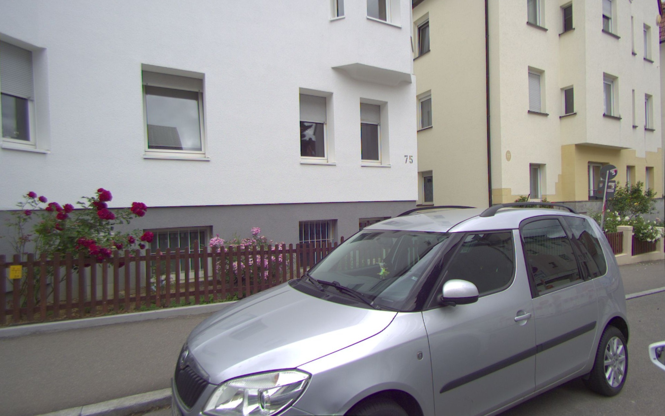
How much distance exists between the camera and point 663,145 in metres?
20.0

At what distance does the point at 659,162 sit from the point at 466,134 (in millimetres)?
15802

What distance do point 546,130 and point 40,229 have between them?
15.4m

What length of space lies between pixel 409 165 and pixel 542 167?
754 cm

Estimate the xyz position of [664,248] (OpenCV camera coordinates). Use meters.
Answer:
(12.61, 1.40, 13.03)

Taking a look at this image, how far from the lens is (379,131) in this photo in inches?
354

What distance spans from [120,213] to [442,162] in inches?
469

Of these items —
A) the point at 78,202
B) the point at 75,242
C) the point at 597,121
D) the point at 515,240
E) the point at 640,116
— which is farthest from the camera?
the point at 640,116

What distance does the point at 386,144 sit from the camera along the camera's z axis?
28.7 feet

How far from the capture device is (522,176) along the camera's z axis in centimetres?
1269

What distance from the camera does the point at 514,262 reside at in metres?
2.53

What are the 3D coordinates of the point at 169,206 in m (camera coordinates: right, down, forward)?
(-3.06, -0.06, 6.30)

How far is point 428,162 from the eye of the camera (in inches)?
587

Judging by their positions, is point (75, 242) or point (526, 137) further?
point (526, 137)

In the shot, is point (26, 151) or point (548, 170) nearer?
point (26, 151)

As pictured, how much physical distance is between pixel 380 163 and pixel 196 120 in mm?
4331

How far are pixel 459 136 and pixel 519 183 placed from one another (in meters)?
2.82

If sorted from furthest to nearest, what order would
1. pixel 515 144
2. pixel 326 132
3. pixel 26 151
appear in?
pixel 515 144, pixel 326 132, pixel 26 151

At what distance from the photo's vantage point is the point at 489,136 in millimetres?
12258

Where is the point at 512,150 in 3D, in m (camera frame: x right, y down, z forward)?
(6.46, -2.10, 12.40)

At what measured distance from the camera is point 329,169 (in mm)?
7856

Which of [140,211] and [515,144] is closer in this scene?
[140,211]

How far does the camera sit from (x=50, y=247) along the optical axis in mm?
4253
